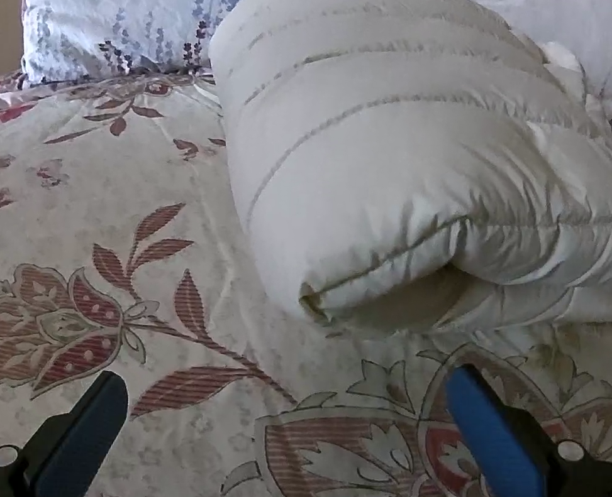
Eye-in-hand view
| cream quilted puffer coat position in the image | (x=410, y=154) |
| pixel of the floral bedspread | (x=39, y=261) |
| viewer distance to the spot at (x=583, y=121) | 13.4 cm |
